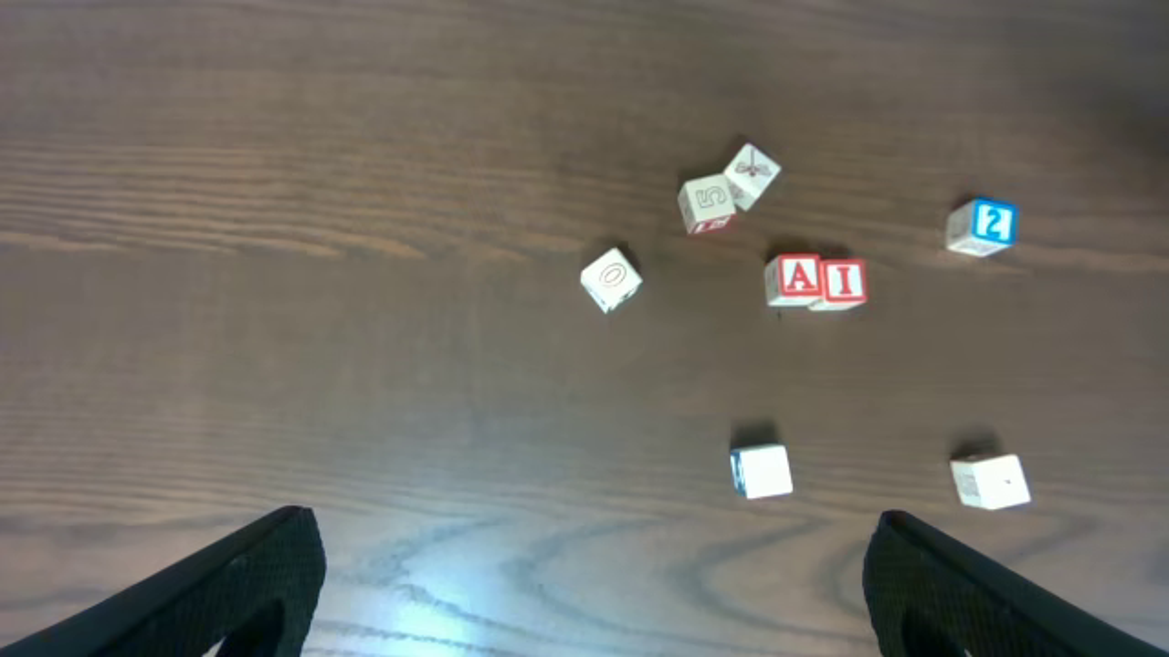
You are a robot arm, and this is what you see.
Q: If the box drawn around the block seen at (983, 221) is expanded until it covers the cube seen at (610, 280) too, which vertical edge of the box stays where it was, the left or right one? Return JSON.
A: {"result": "right"}
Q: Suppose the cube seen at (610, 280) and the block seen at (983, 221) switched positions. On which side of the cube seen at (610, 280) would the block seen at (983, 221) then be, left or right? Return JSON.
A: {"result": "left"}
